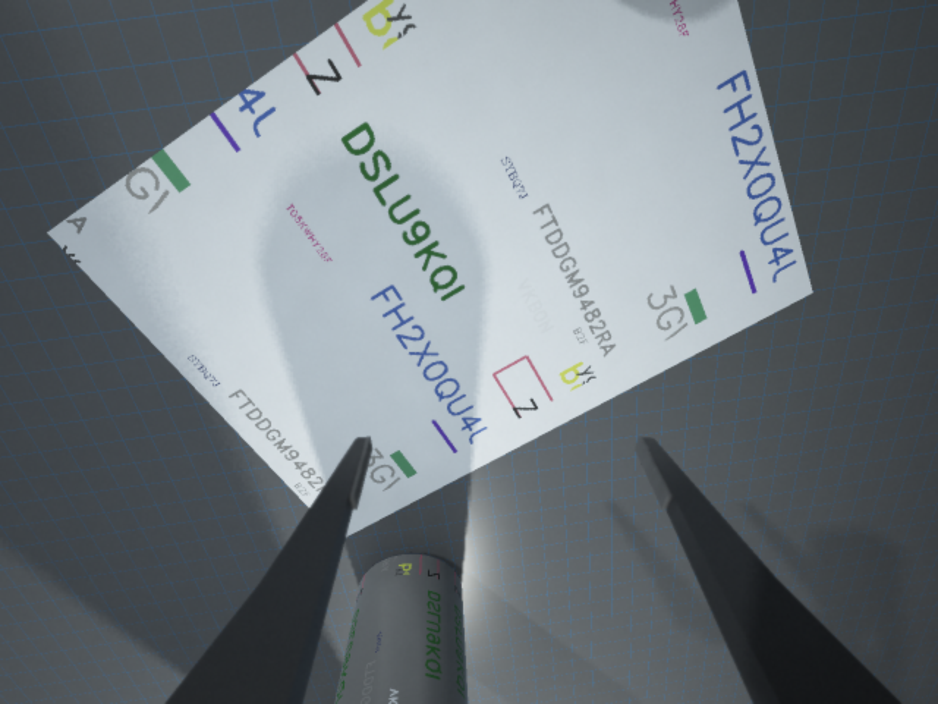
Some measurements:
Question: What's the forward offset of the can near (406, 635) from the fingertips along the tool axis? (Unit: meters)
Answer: approx. 0.015 meters

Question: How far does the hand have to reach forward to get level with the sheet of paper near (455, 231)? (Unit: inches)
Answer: approx. 4.4 inches

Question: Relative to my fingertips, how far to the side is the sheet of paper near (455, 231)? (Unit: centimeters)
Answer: left by 1.6 centimeters

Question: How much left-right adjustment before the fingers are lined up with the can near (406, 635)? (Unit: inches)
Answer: left by 1.6 inches

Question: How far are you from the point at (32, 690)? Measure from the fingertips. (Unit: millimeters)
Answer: approx. 408 millimeters

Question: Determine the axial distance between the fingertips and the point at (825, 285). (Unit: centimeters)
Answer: approx. 11.6 centimeters

